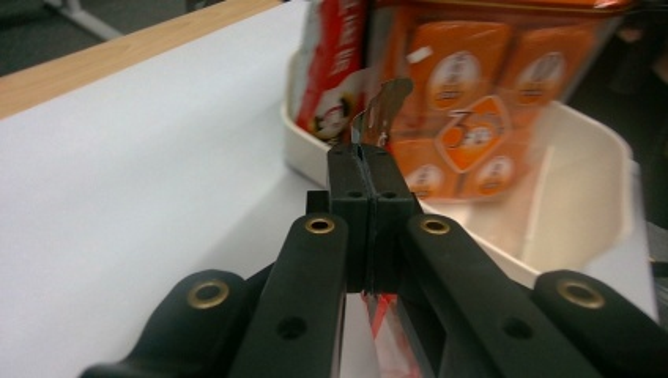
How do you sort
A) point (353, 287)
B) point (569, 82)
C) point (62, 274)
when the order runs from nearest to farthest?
point (353, 287) < point (62, 274) < point (569, 82)

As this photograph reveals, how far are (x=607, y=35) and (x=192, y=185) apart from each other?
309 mm

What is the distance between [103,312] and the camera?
0.622ft

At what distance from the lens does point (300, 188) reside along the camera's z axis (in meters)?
0.28

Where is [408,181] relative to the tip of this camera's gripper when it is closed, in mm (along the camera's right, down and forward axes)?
(51, -1, 146)

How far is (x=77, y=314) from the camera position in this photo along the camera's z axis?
18.6 centimetres

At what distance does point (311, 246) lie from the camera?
0.07 meters

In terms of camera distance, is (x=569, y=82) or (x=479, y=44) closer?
(x=479, y=44)

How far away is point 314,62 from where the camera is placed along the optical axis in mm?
213

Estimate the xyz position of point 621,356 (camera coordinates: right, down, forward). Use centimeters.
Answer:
(4.1, 2.4, 4.8)

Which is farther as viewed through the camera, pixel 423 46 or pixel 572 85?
pixel 572 85

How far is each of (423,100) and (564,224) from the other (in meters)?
0.14

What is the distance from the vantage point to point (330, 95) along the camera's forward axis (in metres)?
0.23

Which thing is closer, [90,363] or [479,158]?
[90,363]

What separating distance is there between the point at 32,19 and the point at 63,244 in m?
1.72

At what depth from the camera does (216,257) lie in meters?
0.23

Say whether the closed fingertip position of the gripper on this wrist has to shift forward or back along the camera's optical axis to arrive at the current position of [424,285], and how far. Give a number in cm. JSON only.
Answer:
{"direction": "back", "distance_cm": 4.0}

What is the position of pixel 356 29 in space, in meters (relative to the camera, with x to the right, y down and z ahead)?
(0.014, -0.099, 0.211)

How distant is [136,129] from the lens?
0.28m

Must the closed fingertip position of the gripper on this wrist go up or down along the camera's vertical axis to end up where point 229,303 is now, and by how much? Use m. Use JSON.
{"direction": "down", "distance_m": 0.024}

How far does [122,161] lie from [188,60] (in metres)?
0.15

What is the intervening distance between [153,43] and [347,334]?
36.6 centimetres

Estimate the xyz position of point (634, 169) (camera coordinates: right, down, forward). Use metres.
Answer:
(0.361, -0.024, 0.408)

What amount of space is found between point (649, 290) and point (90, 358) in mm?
412

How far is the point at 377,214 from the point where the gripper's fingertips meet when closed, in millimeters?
23

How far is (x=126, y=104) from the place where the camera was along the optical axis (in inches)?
11.64

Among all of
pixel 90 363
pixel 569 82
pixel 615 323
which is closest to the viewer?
pixel 615 323
